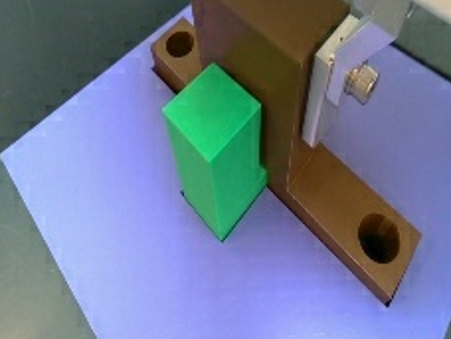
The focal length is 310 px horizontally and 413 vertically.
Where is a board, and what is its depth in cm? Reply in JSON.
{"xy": [117, 181], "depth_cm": 17.7}
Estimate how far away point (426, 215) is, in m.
0.164
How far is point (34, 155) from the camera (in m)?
0.186
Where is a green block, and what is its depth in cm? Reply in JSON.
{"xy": [212, 151], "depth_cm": 12.2}
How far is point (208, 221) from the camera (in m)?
0.157
